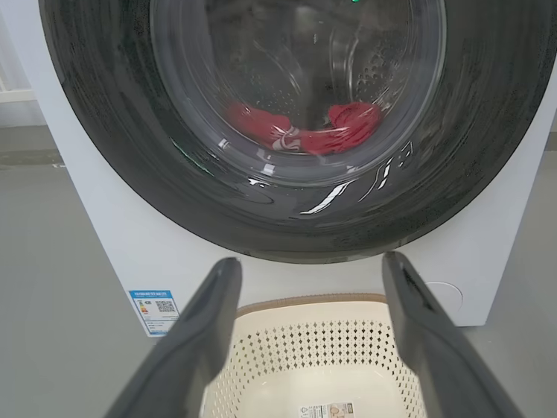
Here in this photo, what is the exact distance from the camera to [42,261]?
868 mm

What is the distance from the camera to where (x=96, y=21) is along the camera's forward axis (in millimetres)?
354

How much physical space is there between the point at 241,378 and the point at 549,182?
977mm

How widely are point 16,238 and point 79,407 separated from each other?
552 mm

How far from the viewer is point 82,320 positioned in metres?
0.716

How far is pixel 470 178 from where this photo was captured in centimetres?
37.5

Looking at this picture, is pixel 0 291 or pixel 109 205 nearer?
pixel 109 205

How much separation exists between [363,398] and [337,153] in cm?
35.3

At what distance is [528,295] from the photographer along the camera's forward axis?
63.5cm

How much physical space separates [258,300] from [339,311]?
0.424ft

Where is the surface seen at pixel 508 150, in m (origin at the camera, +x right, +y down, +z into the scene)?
(0.239, -0.060, 0.350)

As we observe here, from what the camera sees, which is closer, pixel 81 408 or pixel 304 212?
pixel 304 212

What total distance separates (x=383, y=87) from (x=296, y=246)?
224mm

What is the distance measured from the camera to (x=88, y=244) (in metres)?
0.898

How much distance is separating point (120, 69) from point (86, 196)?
6.98 inches

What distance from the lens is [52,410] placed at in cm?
57.4

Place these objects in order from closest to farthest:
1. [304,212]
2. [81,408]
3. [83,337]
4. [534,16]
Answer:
1. [534,16]
2. [304,212]
3. [81,408]
4. [83,337]

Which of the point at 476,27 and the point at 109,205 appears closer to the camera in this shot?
the point at 476,27

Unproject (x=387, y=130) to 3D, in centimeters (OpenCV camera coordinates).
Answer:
(13.6, -9.8, 44.1)

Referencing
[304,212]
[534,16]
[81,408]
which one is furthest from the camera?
[81,408]

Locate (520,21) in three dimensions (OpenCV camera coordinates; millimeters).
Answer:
(214, -167, 292)

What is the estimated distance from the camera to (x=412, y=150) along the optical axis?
0.391 metres

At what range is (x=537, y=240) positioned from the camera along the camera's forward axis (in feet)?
2.487
